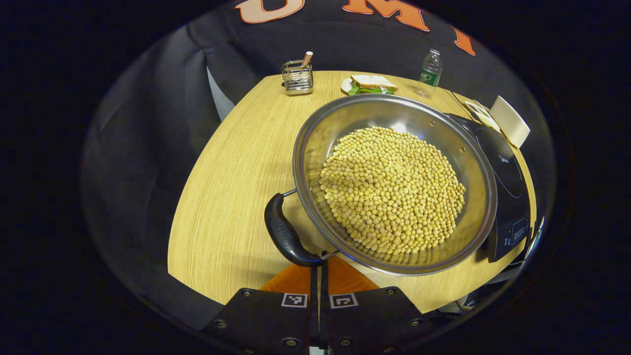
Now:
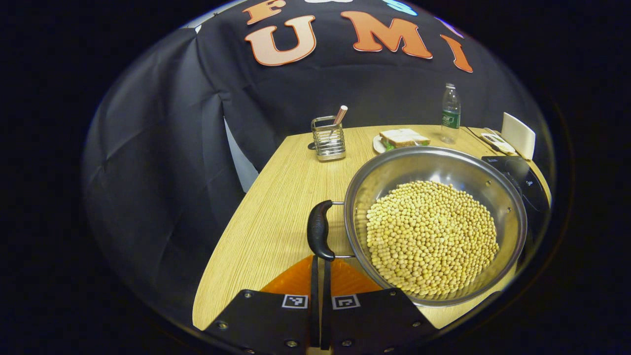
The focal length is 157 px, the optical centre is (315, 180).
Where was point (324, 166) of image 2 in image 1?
[290, 99]
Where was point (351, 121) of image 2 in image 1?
[327, 65]
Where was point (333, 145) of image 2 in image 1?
[301, 82]
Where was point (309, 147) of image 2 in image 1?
[282, 84]
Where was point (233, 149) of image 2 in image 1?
[214, 90]
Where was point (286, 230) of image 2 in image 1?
[247, 148]
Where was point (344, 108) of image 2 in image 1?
[309, 53]
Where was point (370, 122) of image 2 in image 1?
[347, 68]
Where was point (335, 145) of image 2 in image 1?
[303, 82]
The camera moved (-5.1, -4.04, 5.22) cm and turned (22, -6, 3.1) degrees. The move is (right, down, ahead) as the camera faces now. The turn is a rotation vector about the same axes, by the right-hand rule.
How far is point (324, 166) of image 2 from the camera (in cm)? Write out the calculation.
Match in image 1: (290, 99)
Lens distortion: too large to triangulate
Depth ≈ 36.1 cm
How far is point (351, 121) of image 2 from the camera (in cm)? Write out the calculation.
Match in image 1: (327, 65)
Lens distortion: too large to triangulate
Depth ≈ 62.4 cm
